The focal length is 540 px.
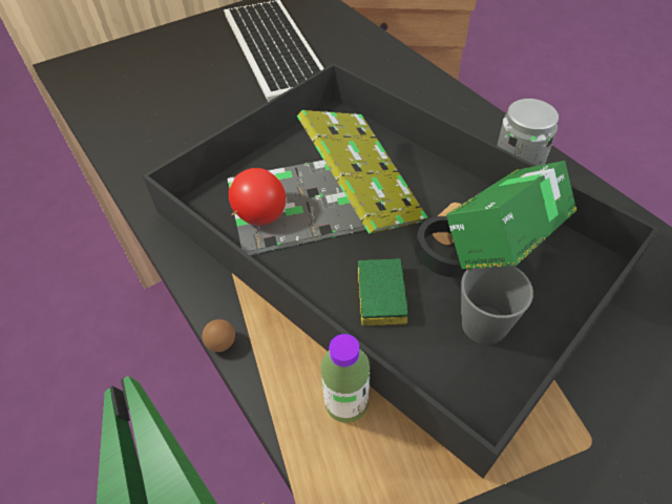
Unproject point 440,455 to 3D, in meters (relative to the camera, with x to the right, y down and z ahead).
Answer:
(0.116, 0.226, 0.596)

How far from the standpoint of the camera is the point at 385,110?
0.938 m

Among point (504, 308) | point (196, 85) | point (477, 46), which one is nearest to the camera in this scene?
point (504, 308)

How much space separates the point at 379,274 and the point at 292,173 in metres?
0.254

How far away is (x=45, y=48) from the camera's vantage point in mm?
1125

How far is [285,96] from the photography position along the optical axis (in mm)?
915

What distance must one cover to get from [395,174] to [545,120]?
23.9cm

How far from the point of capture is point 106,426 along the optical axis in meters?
0.283

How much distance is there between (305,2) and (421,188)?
2.209 feet

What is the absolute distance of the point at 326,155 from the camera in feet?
2.425

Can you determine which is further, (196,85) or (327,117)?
(196,85)

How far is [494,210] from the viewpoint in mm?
592

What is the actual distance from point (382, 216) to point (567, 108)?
1871mm

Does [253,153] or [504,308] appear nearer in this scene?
[504,308]

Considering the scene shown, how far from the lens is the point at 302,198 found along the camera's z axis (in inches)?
33.04

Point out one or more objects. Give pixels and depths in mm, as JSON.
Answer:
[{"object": "cup", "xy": [495, 299], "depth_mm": 696}, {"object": "keyboard", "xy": [273, 46], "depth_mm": 1123}, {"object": "ball", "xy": [218, 335], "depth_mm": 664}]

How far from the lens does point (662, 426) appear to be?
0.605 metres

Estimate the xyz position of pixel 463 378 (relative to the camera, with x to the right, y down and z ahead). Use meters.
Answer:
(0.155, 0.154, 0.650)
